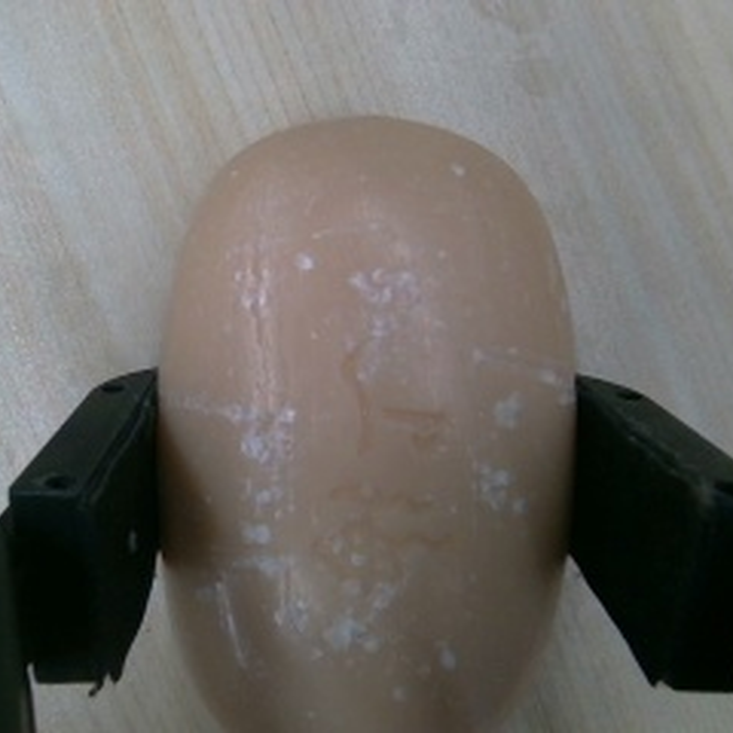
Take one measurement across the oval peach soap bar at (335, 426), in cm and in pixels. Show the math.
Physical size ≈ 4.8 cm
Endpoints: (160, 426), (572, 426)
Size in the image = 572 - 160 = 412 px
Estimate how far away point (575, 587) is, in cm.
11.2
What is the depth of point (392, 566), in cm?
7.0
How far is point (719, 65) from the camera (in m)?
0.11
